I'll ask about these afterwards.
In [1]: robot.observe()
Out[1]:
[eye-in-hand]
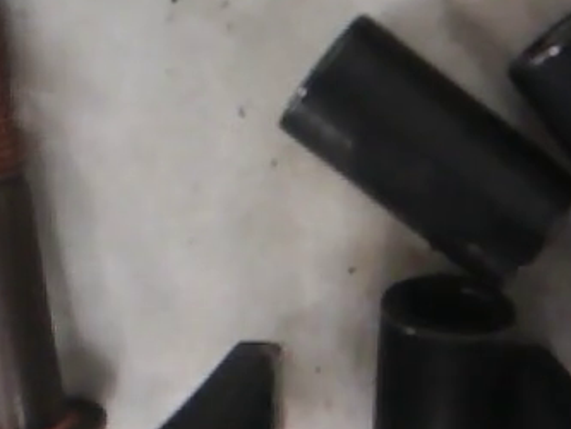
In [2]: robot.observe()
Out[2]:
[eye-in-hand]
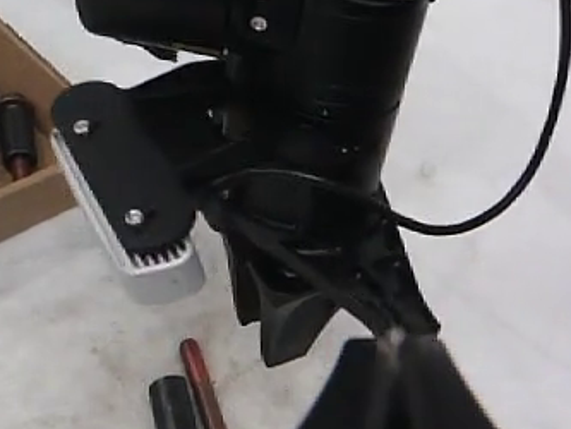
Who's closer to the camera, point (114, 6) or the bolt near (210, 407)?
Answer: point (114, 6)
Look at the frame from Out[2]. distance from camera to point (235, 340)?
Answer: 455 mm
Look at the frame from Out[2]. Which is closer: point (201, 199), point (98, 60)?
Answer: point (201, 199)
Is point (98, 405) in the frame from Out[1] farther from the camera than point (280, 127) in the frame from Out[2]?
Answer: no
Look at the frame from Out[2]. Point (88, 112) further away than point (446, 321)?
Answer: no
